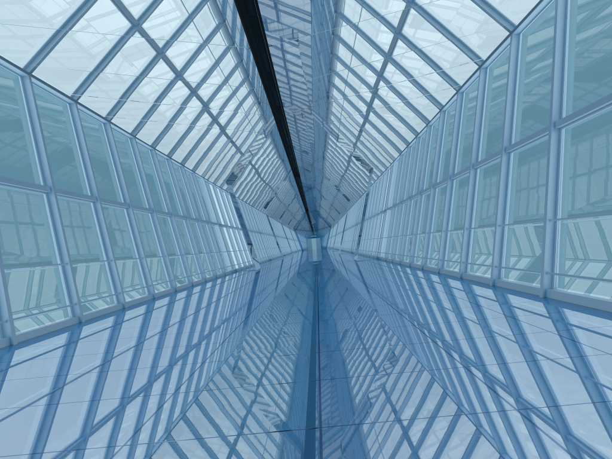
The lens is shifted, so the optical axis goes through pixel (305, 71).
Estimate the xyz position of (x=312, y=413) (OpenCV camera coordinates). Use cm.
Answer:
(4, 191, 282)

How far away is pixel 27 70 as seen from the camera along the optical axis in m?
9.58

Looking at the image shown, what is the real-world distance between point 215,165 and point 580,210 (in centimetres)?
2295

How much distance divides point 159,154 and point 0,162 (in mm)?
24244

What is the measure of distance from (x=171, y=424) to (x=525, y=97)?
34359 millimetres

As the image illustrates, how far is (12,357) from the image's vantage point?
5557 mm

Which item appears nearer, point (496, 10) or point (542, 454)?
point (542, 454)

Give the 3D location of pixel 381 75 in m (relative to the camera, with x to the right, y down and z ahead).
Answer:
(1.50, 0.06, 10.04)

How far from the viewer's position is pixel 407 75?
10.7 meters

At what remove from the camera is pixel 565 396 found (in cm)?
273

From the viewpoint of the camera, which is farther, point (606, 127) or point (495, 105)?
point (606, 127)

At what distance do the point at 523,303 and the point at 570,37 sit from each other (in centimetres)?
3806

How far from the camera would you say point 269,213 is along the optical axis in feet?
171

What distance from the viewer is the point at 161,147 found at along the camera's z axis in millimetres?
17037

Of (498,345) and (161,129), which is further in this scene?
(161,129)

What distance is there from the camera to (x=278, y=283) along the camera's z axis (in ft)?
44.0

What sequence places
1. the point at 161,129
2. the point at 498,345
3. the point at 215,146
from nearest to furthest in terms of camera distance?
the point at 498,345
the point at 161,129
the point at 215,146

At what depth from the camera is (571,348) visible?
3754mm

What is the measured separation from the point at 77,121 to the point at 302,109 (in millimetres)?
5201

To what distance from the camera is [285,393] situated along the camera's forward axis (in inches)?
128

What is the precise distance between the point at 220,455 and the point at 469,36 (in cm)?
809

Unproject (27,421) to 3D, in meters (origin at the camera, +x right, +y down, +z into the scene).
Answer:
(-1.73, 2.17, 3.15)

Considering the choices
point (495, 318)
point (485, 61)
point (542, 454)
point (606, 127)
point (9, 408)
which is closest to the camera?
point (542, 454)
